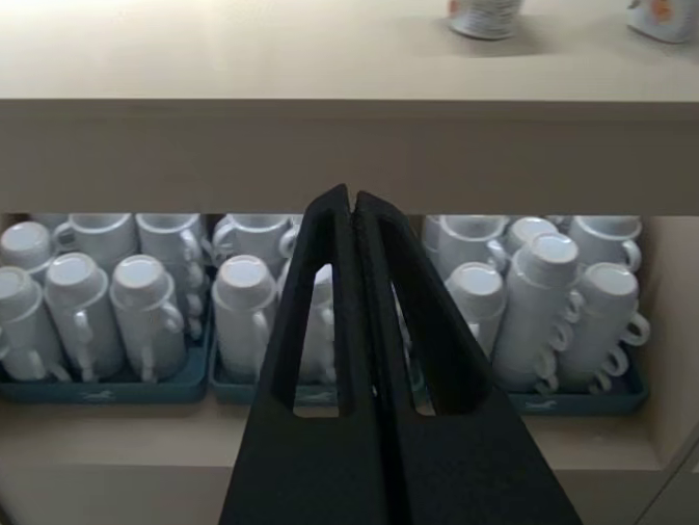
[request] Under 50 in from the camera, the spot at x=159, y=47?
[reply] Yes
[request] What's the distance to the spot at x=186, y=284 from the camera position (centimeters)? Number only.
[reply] 84
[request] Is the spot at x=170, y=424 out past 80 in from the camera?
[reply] No
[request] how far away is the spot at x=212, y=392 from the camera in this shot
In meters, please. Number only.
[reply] 0.86
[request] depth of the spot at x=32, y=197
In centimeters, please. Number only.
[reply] 49
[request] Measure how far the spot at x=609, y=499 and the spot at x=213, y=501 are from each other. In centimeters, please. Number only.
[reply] 50
